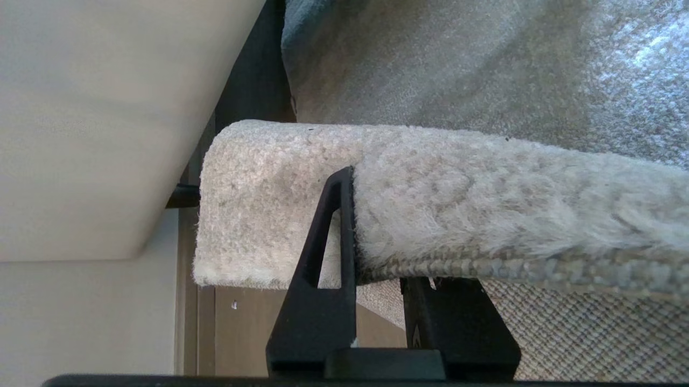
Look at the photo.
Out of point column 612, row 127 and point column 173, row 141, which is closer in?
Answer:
point column 612, row 127
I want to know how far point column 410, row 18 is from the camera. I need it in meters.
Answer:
about 0.340 meters
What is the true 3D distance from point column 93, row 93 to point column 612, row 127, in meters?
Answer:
about 0.348 meters
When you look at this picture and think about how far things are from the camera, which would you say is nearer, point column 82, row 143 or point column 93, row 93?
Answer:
point column 93, row 93
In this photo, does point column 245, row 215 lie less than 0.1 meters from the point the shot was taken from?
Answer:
nope
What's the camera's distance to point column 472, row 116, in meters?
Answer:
about 0.265 meters
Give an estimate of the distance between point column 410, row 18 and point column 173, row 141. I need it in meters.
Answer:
about 0.264 meters
